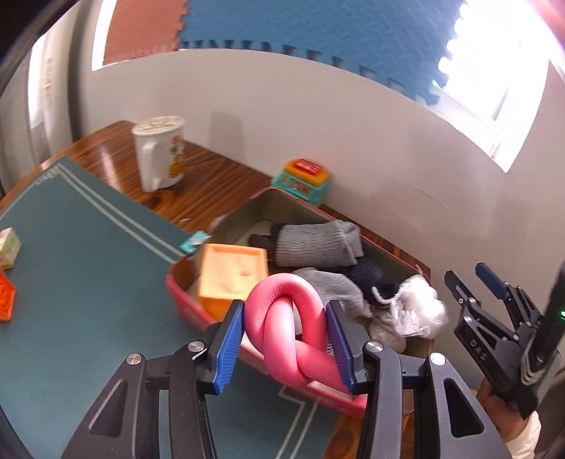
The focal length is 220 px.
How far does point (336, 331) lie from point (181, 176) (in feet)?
1.148

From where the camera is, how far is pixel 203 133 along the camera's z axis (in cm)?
39.9

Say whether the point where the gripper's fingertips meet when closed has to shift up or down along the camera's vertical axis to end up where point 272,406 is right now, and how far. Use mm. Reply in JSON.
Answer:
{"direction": "down", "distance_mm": 108}

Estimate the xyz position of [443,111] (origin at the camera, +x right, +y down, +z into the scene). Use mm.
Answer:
(245, -213, 219)

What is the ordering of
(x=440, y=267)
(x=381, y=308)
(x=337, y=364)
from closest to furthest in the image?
(x=337, y=364)
(x=381, y=308)
(x=440, y=267)

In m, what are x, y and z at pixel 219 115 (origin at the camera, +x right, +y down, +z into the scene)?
(-0.130, -0.260, 0.354)

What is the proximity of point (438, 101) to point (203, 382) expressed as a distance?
0.387 m

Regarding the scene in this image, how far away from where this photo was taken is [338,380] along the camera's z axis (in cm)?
8.5

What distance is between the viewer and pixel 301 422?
0.150 m

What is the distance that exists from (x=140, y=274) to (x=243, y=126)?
0.995 feet

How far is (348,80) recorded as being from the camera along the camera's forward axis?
22.4cm

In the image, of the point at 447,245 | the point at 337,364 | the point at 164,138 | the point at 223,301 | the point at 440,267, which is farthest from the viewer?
the point at 440,267

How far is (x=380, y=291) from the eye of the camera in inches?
8.14

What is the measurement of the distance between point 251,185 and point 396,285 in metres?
0.276

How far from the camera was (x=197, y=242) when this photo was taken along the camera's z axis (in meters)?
0.176

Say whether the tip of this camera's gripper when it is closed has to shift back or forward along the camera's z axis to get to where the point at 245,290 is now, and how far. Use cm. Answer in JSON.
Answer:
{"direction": "forward", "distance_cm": 3.9}

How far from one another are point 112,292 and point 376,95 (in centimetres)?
40.8

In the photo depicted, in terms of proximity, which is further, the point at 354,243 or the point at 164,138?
the point at 164,138

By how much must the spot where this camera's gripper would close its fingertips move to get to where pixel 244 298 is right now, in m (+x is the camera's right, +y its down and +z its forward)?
(-0.032, 0.005, 0.033)

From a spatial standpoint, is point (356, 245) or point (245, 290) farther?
point (356, 245)

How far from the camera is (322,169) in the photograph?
32.7 cm

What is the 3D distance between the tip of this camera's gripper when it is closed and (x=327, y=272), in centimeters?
8.2

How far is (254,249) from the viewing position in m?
0.193

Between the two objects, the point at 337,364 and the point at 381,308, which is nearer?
the point at 337,364

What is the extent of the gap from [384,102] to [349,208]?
184 mm

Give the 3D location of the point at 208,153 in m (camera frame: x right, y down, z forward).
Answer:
(-0.163, -0.200, 0.405)

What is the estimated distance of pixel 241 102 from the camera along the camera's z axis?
31.9 cm
